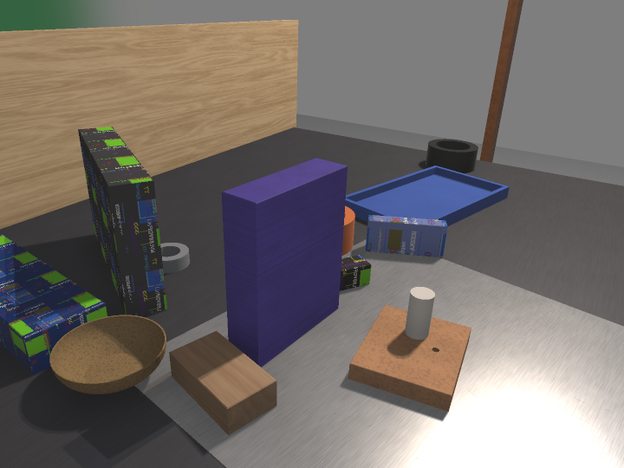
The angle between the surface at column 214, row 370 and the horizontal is 0°.
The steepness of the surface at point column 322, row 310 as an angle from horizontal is 90°.
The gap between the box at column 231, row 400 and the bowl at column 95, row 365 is 5 millimetres.
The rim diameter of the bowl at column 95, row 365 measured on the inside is 100 millimetres.
